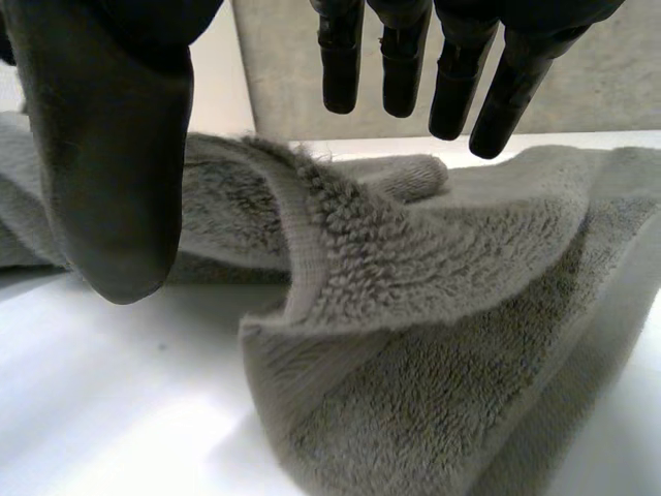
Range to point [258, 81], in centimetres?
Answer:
91.6 centimetres
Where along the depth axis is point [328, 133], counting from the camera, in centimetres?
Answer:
85.8 centimetres
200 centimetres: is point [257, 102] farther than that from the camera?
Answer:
No
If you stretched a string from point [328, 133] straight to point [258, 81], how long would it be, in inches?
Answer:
8.5 inches
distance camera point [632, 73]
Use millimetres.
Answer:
533 millimetres
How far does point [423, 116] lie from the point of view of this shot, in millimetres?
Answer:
719 millimetres
